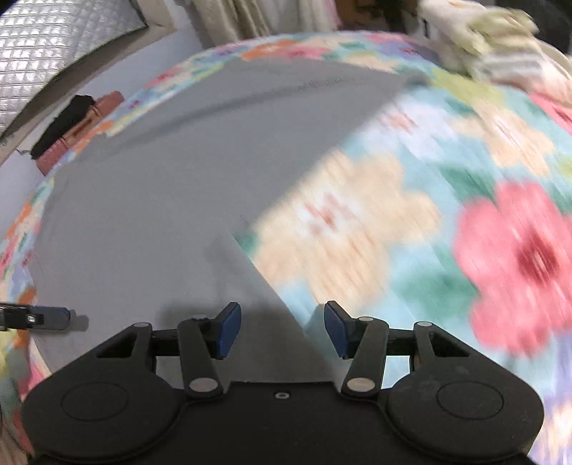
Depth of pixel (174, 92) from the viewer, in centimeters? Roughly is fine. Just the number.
59
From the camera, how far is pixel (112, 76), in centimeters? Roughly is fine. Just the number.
97
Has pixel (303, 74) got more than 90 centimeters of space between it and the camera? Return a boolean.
False
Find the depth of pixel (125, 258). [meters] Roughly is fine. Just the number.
0.26
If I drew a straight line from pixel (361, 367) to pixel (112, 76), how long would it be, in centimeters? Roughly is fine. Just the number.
157
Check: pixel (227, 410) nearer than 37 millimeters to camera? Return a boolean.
False
